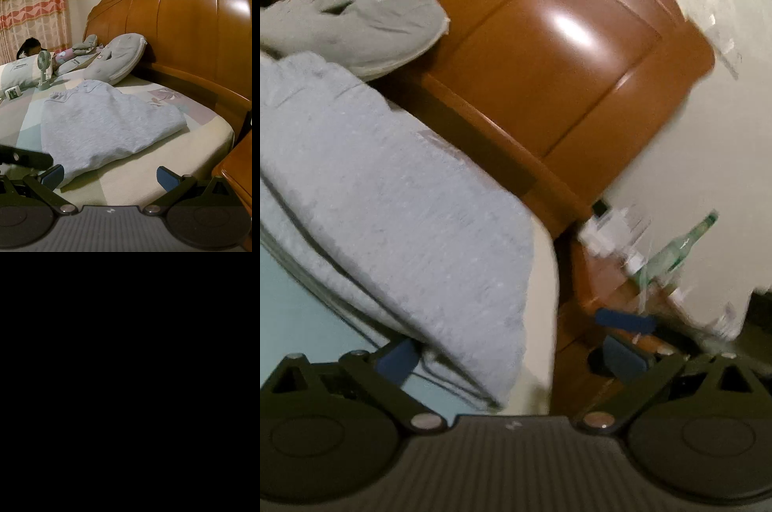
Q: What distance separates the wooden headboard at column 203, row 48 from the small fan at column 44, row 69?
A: It comes to 71.0 centimeters.
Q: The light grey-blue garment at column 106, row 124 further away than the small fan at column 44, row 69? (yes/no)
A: No
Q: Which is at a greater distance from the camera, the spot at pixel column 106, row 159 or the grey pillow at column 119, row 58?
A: The grey pillow at column 119, row 58 is the farther one.
